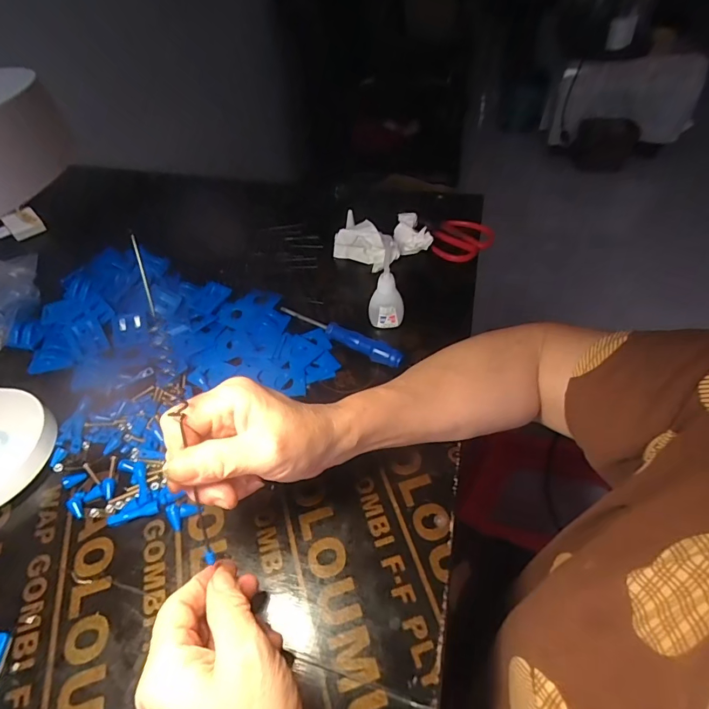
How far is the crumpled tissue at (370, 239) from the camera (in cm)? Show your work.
Opposite edges: (334, 240), (431, 244)
True size parallel to the image plane ≈ 11.6 cm
Apparent size = √((431 - 334)² + (244 - 240)²) = 97 px
Focal length ≈ 430 px
Depth = focal length × true size / apparent size = 430 × 11.6 / 97 = 51.4 cm
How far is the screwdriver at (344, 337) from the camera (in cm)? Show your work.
Opposite edges: (280, 310), (403, 355)
True size parallel to the image plane ≈ 13.5 cm
Apparent size = √((403 - 280)² + (355 - 310)²) = 131 px
Depth = focal length × true size / apparent size = 430 × 13.5 / 131 = 44.3 cm
